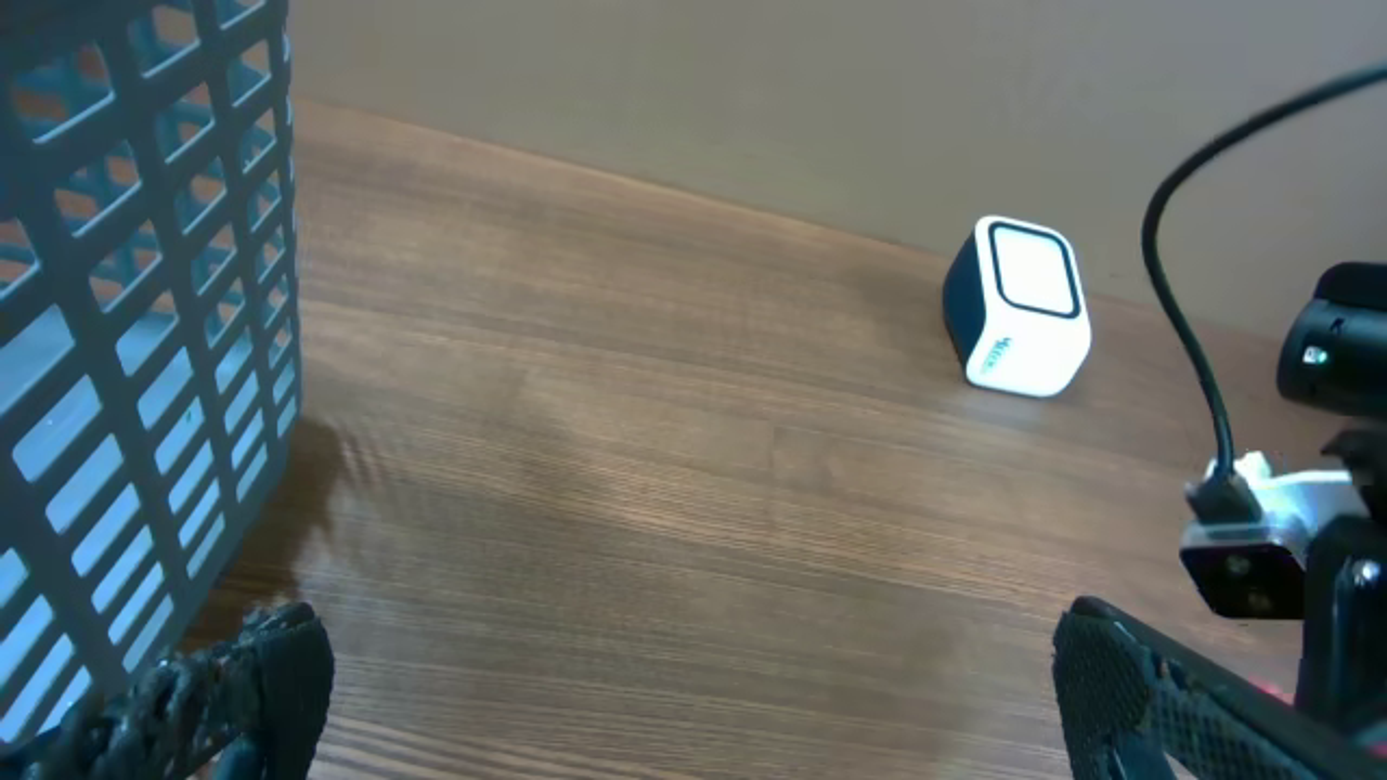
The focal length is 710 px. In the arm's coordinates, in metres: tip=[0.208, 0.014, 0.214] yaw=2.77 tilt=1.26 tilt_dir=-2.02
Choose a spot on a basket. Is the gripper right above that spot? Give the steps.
Basket: at (146, 120)
Going straight down, the gripper lands: below the image
Error right in the image ≈ -0.134 m
Error up in the image ≈ 0.122 m
Image right, in the arm's axes = (cos(yaw), sin(yaw)) = (cos(2.77), sin(2.77)) = (-0.932, 0.363)
Image up, in the arm's axes = (-sin(yaw), cos(yaw)) = (-0.363, -0.932)
Move = error right × image right + error up × image up = -0.134 × (-0.932, 0.363) + 0.122 × (-0.363, -0.932) = (0.081, -0.162) m
New position = tip + move = (0.208, 0.014) + (0.081, -0.162) = (0.289, -0.148) m
Length of the move = √(0.081² + (-0.162)²) = 0.181 m
Lined up (within 0.02 m)? 0.181 ≥ 0.02, so no
